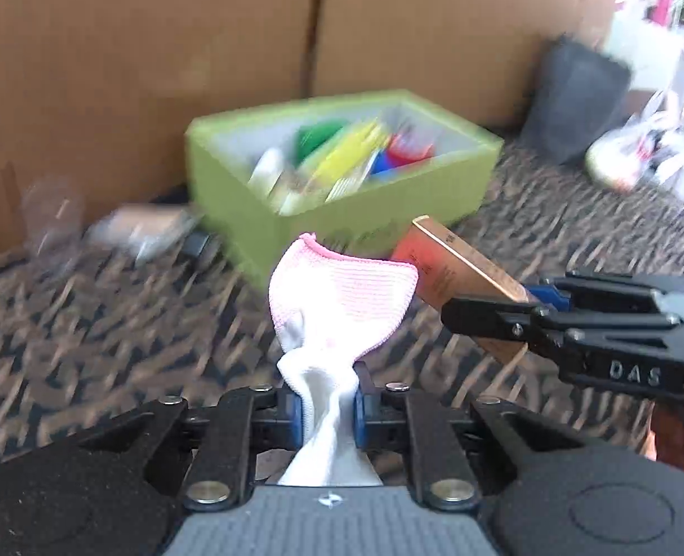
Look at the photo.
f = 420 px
The pink cuff at 341,294 appears at a camera distance of 6.4 inches.
Looking at the black tape roll at 199,243 and the dark bag at 575,98, the camera sits closer to the black tape roll.
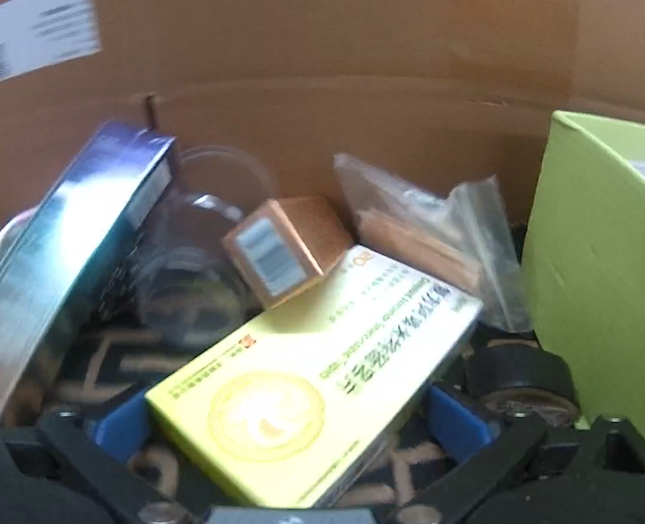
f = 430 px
The flat yellow box at 306,389 appears at a camera distance of 5.3 inches.
Looking at the green bin at 643,312 and the small copper-coloured carton at 286,247, the camera sits closer to the green bin.
